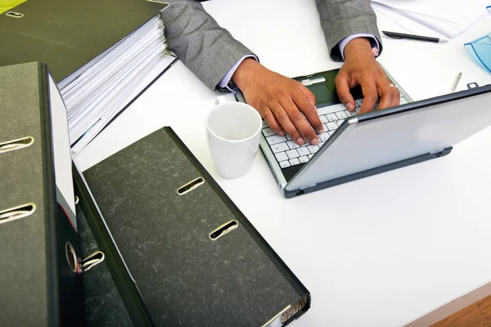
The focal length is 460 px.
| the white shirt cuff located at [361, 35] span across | 8 centimeters |
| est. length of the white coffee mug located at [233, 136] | 11 centimeters |
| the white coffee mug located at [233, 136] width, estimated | 8 centimeters |
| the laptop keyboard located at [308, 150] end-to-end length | 22 centimeters |
